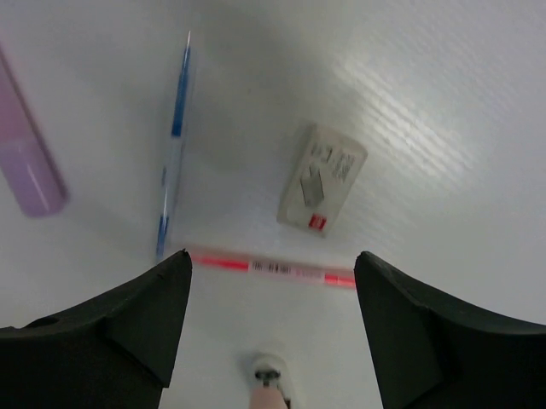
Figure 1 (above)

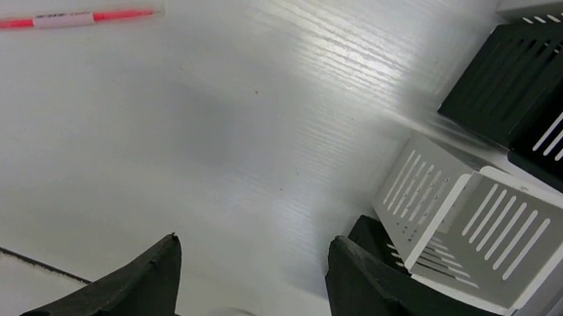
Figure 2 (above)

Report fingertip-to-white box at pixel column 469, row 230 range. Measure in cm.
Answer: 24.4cm
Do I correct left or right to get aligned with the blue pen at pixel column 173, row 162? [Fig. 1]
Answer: left
